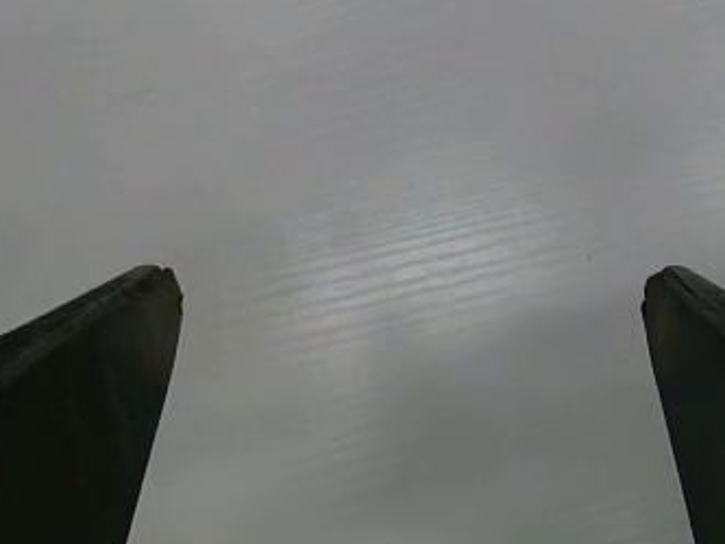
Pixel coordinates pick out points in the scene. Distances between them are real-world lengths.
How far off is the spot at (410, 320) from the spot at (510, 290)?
around 3.3 centimetres
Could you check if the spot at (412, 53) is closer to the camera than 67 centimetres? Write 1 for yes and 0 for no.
1
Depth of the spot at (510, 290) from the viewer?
around 26.6 centimetres
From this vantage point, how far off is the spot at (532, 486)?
around 26.3 centimetres
